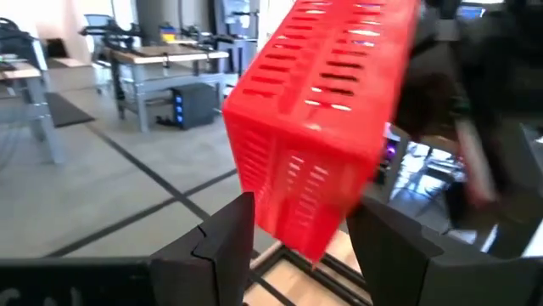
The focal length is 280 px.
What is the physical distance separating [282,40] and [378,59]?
0.04 m

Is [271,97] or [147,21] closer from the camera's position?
[271,97]

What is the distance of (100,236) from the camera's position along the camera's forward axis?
5.916 ft

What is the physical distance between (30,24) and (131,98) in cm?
186.3

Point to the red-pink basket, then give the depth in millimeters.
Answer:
(322, 127), 80 millimeters

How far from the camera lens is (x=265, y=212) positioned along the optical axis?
0.415ft

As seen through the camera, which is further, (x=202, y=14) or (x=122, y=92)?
(x=202, y=14)

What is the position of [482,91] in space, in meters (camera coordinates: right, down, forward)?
(0.113, -0.035, 0.148)

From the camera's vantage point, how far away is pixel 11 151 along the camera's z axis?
8.751 ft

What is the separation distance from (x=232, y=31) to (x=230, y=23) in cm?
11.7

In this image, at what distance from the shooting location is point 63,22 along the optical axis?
12.669 feet

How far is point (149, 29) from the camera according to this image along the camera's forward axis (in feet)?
11.91

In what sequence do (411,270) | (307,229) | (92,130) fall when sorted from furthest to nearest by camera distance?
(92,130)
(307,229)
(411,270)

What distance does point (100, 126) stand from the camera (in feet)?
11.10

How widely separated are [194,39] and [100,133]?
1.64 meters

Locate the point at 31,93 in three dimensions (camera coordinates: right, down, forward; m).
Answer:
(-2.020, -0.514, 2.265)

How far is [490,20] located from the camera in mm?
160

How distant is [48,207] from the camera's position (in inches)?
79.20
